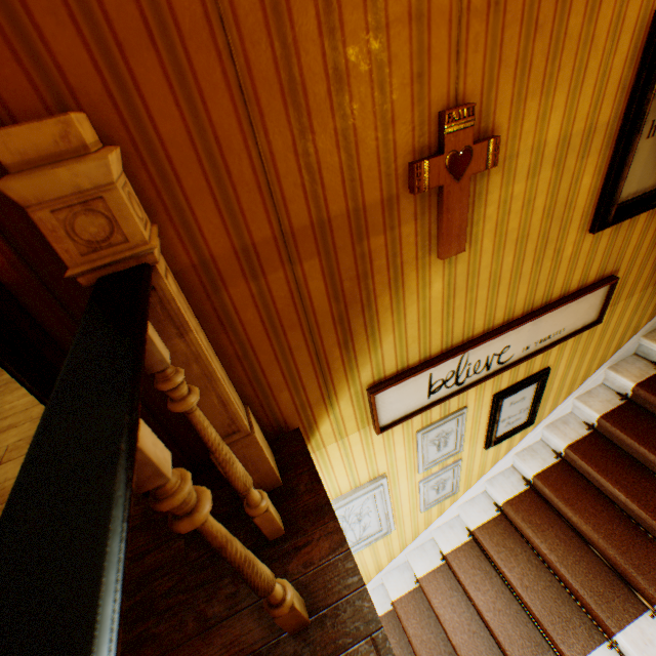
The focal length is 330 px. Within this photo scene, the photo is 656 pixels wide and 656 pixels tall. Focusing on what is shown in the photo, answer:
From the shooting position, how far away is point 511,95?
1.36 meters

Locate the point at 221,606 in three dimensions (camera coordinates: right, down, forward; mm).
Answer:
(-424, 1111, 1310)

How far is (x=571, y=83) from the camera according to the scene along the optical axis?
1.44m

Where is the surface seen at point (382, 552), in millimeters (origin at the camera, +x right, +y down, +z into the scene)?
(578, 2371, 3457)

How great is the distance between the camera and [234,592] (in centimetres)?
134

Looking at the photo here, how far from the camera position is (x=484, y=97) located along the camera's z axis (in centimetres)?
132

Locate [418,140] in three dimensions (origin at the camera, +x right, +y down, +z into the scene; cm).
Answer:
(36, -75, 131)

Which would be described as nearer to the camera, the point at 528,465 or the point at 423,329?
the point at 423,329

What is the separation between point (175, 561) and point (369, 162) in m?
1.90

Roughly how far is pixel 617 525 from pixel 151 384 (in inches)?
148

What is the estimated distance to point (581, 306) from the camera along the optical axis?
7.83ft

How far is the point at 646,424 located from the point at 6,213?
4.41 m

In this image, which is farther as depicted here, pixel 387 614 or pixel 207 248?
pixel 387 614

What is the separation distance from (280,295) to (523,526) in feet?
10.9

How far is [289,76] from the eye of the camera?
1040 millimetres

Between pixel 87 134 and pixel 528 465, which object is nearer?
pixel 87 134

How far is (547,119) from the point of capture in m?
1.49

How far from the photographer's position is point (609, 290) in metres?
2.40

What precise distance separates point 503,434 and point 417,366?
5.36 ft

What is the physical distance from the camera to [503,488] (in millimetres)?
3391

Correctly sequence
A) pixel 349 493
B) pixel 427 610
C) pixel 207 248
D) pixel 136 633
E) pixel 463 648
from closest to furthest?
pixel 207 248
pixel 136 633
pixel 349 493
pixel 463 648
pixel 427 610

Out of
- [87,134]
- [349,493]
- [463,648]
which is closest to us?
[87,134]

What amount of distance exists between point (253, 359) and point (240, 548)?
84 cm
